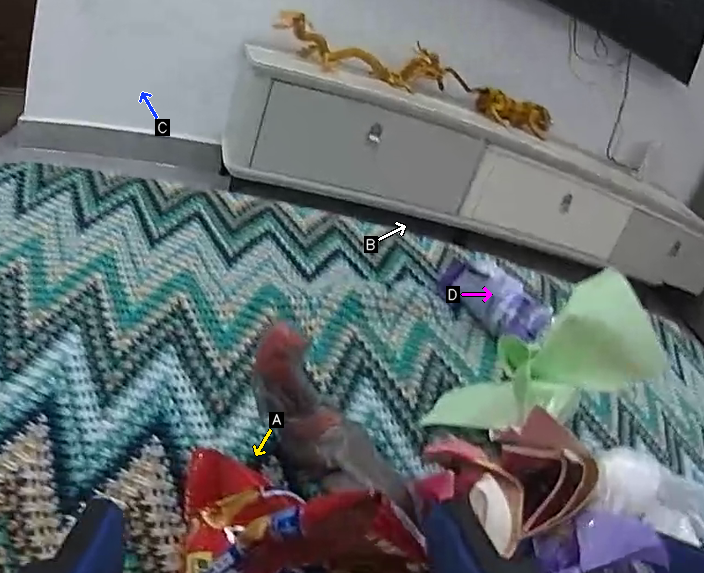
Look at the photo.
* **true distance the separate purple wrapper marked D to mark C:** 143.6 cm
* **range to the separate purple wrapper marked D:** 31.0 cm
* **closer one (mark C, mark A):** mark A
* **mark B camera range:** 166.7 cm
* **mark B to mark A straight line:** 150.4 cm
